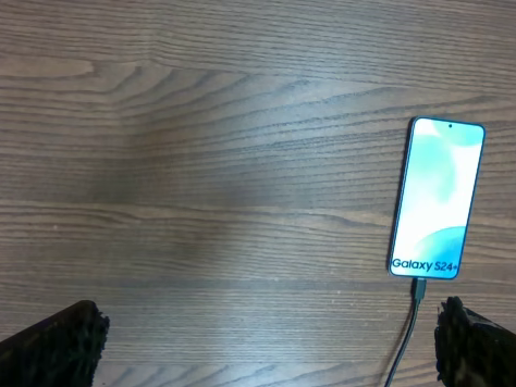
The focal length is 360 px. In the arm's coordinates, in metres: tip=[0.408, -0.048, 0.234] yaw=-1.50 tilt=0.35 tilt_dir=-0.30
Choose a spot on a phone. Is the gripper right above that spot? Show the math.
Phone: at (440, 196)
Spot straight below the gripper: (240, 199)
Error right in the picture: about 0.194 m
Error up in the picture: about 0.003 m
Picture right, in the arm's axes = (cos(yaw), sin(yaw)) = (cos(-1.50), sin(-1.50)) = (0.071, -0.997)
Picture up, in the arm's axes = (-sin(yaw), cos(yaw)) = (0.997, 0.071)
Move = error right * picture right + error up * picture up = 0.194 * (0.071, -0.997) + 0.003 * (0.997, 0.071) = (0.017, -0.193) m
New position = tip + move = (0.408, -0.048) + (0.017, -0.193) = (0.425, -0.241) m
Distance to move = sqrt(0.017^2 + (-0.193)^2) = 0.194 m
Lined up (within 0.02 m)? 0.194 >= 0.02, so no
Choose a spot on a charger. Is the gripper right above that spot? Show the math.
Charger: at (417, 294)
Spot straight below the gripper: (240, 199)
Error right in the picture: about 0.179 m
Error up in the picture: about -0.099 m
Picture right, in the arm's axes = (cos(yaw), sin(yaw)) = (cos(-1.50), sin(-1.50)) = (0.071, -0.997)
Picture up, in the arm's axes = (-sin(yaw), cos(yaw)) = (0.997, 0.071)
Move = error right * picture right + error up * picture up = 0.179 * (0.071, -0.997) + (-0.099) * (0.997, 0.071) = (-0.086, -0.185) m
New position = tip + move = (0.408, -0.048) + (-0.086, -0.185) = (0.322, -0.233) m
Distance to move = sqrt((-0.086)^2 + (-0.185)^2) = 0.204 m
Lined up (within 0.02 m)? 0.204 >= 0.02, so no
